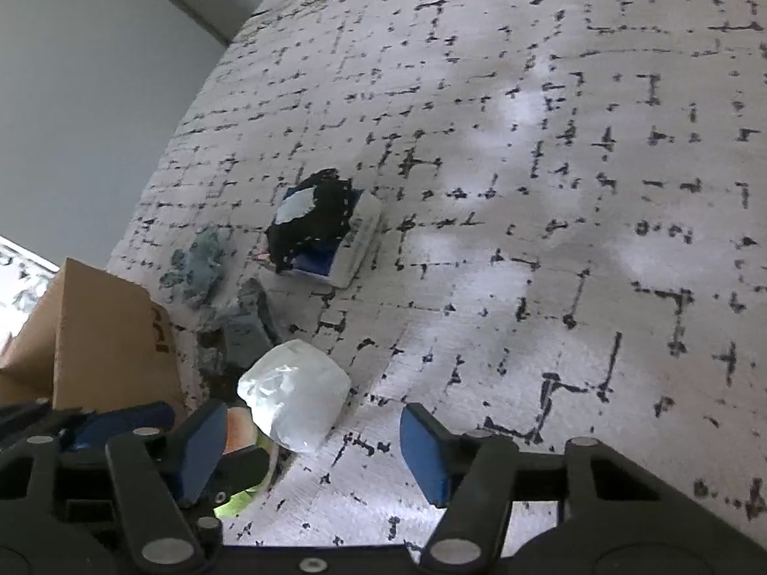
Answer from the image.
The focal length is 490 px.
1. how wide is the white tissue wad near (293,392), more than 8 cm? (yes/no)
no
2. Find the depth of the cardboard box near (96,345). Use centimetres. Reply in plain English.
I'd estimate 29.5 cm.
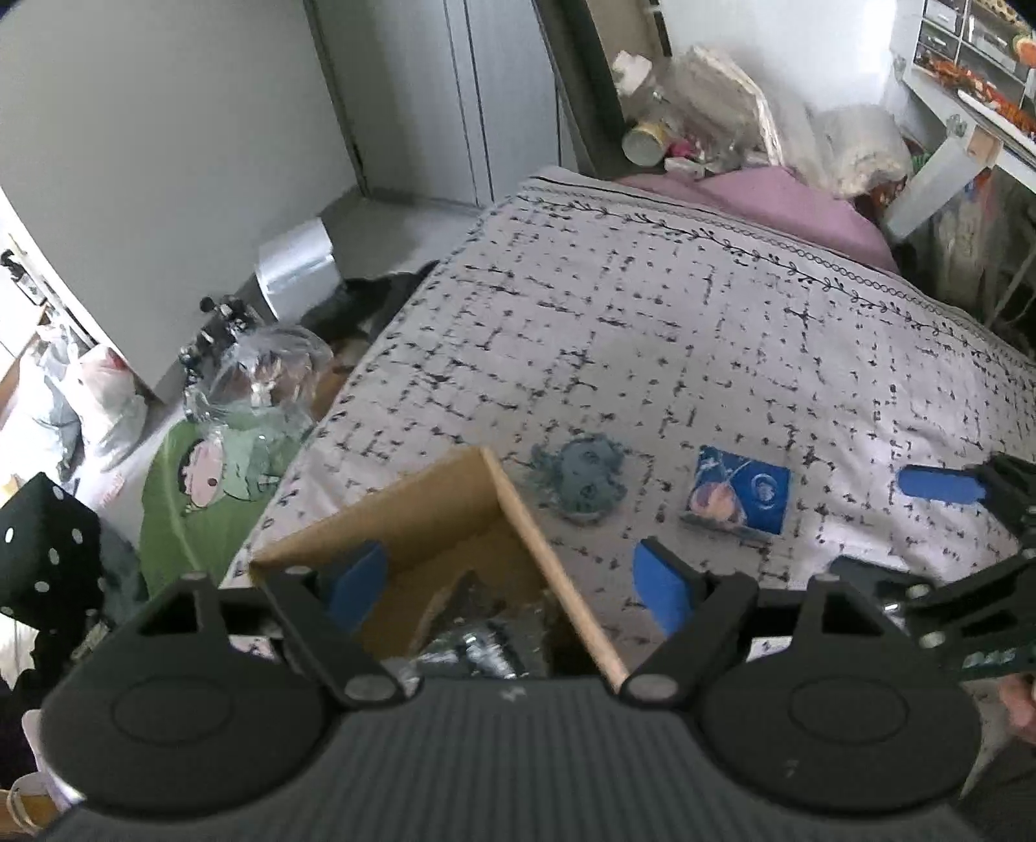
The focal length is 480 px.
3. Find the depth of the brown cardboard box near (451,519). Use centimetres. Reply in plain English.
I'd estimate 29.0 cm.
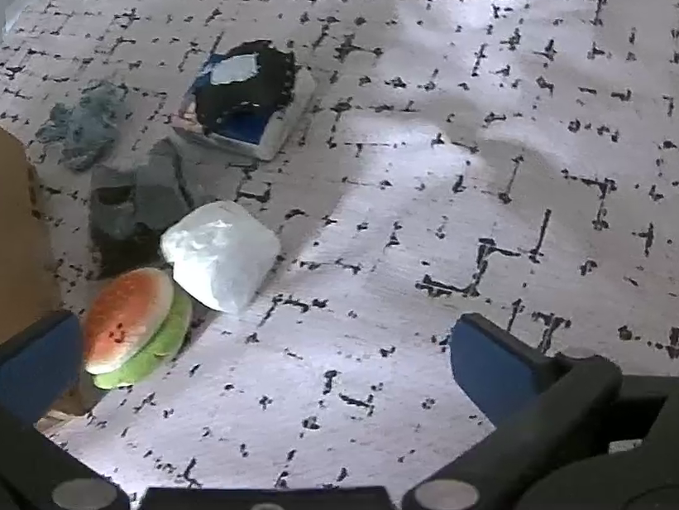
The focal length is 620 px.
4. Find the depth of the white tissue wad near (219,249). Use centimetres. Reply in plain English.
I'd estimate 26.0 cm.
